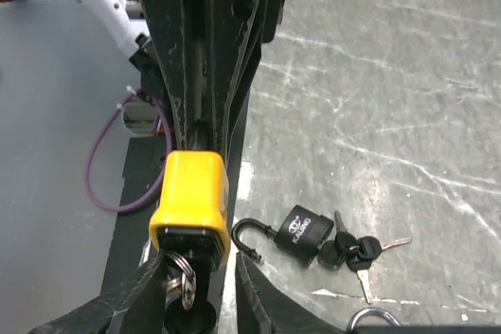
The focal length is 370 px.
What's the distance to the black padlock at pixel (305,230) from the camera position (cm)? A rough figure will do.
Its depth is about 42 centimeters.
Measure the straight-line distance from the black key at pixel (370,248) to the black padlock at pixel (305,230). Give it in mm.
Roughly 74 millimeters.
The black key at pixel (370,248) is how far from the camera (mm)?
Maybe 411 millimeters.
